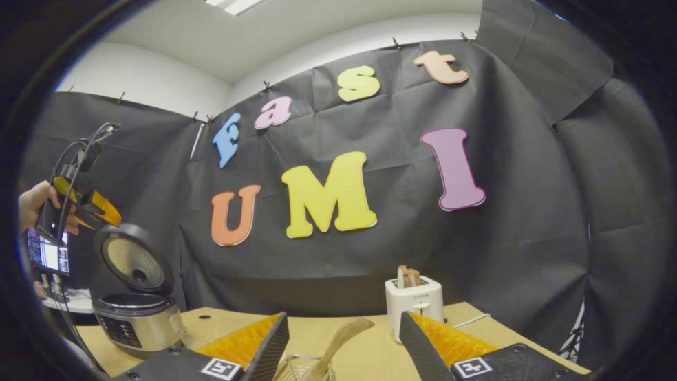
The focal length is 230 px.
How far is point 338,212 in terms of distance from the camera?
0.772 m

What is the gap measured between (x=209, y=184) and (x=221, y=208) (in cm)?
24.6

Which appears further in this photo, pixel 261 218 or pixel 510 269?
pixel 261 218

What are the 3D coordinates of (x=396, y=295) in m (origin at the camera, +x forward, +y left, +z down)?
(0.443, -0.133, 0.261)

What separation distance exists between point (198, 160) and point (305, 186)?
0.909m

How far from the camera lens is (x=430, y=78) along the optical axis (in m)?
0.816

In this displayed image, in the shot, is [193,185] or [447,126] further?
[193,185]

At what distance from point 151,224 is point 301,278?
0.993 meters

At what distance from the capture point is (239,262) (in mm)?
865

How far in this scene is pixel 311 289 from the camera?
72.4 centimetres

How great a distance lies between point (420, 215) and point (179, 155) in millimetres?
1474

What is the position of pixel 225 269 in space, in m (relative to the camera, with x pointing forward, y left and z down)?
(0.878, 0.522, 0.383)

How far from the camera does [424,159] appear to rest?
70.1cm

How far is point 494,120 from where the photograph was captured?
2.106 ft

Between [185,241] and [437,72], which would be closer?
[437,72]

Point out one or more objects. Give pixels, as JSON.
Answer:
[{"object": "toaster", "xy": [413, 307]}, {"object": "spoon", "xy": [332, 351]}]

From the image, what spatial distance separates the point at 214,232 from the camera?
998 millimetres

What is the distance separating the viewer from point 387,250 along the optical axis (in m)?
0.672
